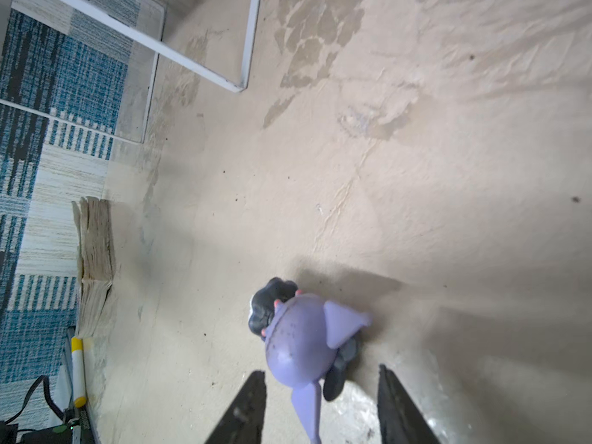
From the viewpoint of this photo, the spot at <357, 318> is 10.8 cm away.
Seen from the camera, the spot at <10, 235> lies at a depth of 62.4 cm.
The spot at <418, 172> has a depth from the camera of 11.9 cm.
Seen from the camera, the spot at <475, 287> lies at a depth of 9.6 cm.
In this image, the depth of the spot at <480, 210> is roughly 9.9 cm.
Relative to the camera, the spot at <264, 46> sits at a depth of 23.0 cm.
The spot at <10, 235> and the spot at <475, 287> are 81.5 cm apart.
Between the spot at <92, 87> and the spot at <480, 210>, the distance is 80.9 cm.
